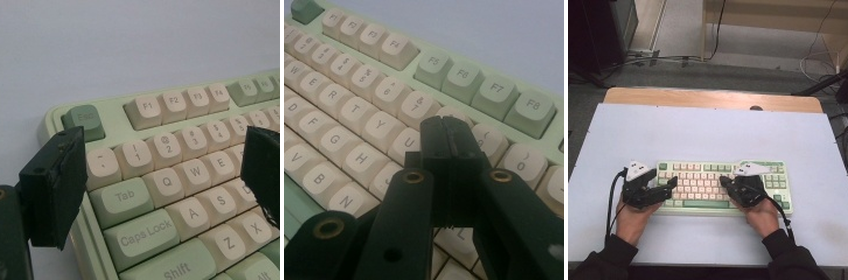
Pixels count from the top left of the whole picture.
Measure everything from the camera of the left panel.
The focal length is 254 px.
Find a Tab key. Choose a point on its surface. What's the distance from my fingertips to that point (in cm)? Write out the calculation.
Where the fingertips would meet: pixel (161, 144), depth ≈ 11.2 cm
Tab key: pixel (125, 196), depth ≈ 11.7 cm
Ahead = object depth − fingertip depth = 11.7 − 11.2 = 0.5 cm
Right of the fingertips ≈ -1.6 cm
Down from the fingertips ≈ 2.4 cm
Straight-line distance = √(ahead² + right² + down²) = √(0.5² + (-1.6)² + 2.4²) = 2.9 cm
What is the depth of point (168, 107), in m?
0.152
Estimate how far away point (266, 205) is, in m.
0.088
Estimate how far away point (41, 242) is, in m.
0.069
